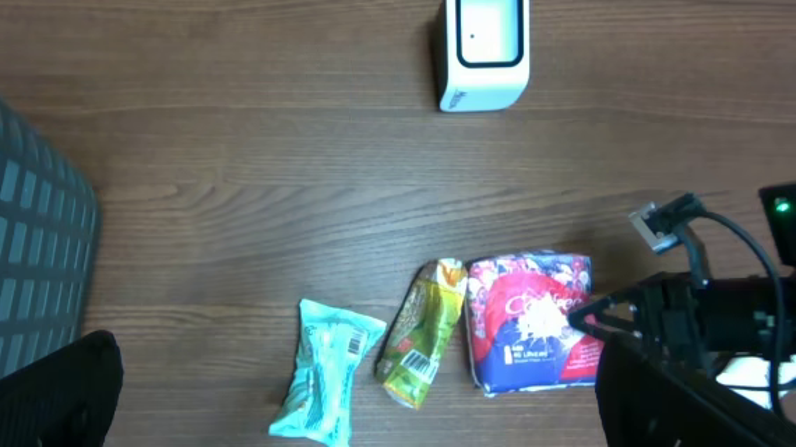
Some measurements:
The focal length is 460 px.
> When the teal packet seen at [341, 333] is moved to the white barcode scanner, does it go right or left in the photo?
right
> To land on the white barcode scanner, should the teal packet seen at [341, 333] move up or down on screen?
up
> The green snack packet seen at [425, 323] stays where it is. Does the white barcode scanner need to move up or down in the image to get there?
down
